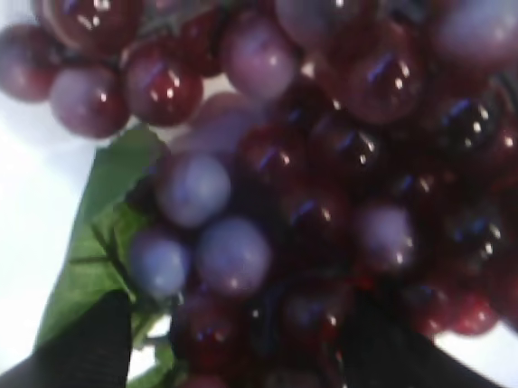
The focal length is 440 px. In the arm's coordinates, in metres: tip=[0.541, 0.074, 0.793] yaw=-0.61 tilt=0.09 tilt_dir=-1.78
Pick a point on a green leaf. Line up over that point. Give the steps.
Green leaf: at (107, 235)
Spot straight below the gripper: (237, 319)
Offset right in the picture: about -0.033 m
Offset up in the picture: about 0.027 m
Picture right, in the arm's axes = (cos(yaw), sin(yaw)) = (cos(-0.61), sin(-0.61)) = (0.820, -0.573)
Picture up, in the arm's axes = (-sin(yaw), cos(yaw)) = (0.573, 0.820)
Move = offset right * picture right + offset up * picture up = -0.033 * (0.820, -0.573) + 0.027 * (0.573, 0.820) = (-0.012, 0.041) m
Goal = tip + move = (0.541, 0.074) + (-0.012, 0.041) = (0.529, 0.115) m
Distance to move = sqrt((-0.012)^2 + 0.041^2) = 0.043 m
Lined up before the move (within 0.02 m)? 0.043 >= 0.02, so no
